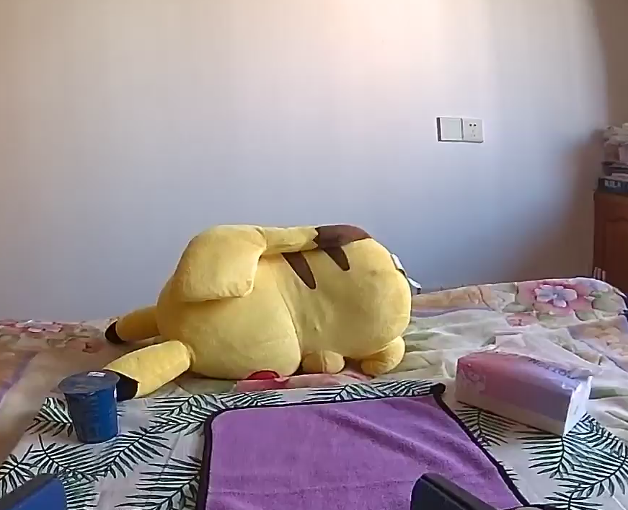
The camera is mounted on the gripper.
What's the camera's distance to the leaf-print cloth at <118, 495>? 417 mm.
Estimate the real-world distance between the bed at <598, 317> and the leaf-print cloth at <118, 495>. 938 mm.
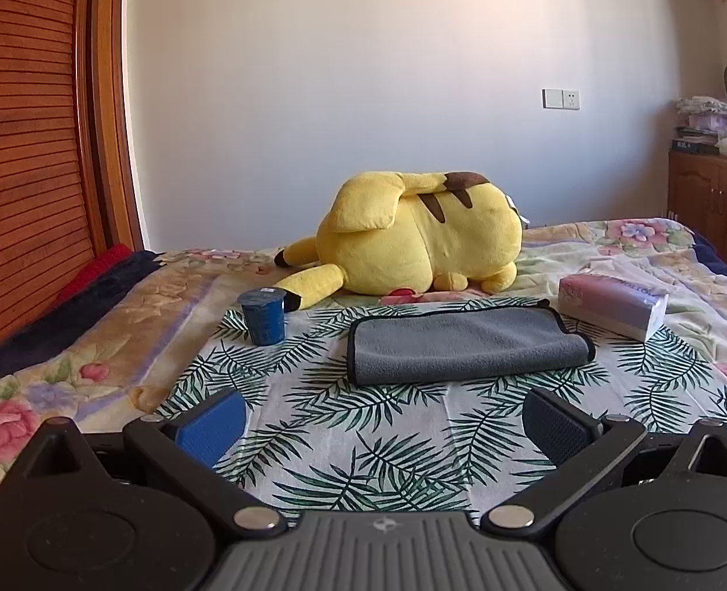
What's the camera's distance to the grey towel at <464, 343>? 515 mm.
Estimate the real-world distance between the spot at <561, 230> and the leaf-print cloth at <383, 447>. 834 mm.
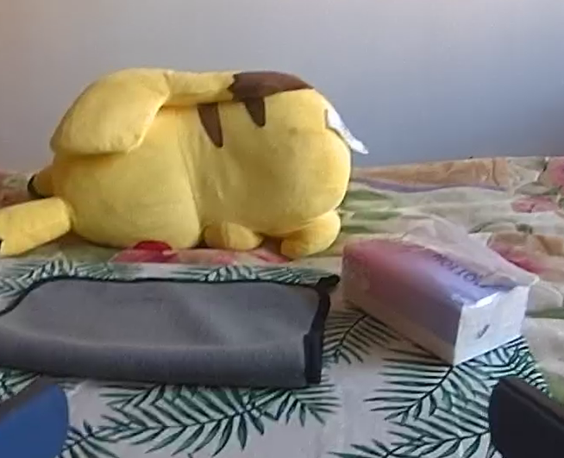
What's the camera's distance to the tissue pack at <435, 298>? 478 mm.
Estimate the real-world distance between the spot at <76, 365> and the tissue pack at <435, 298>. 277 mm.
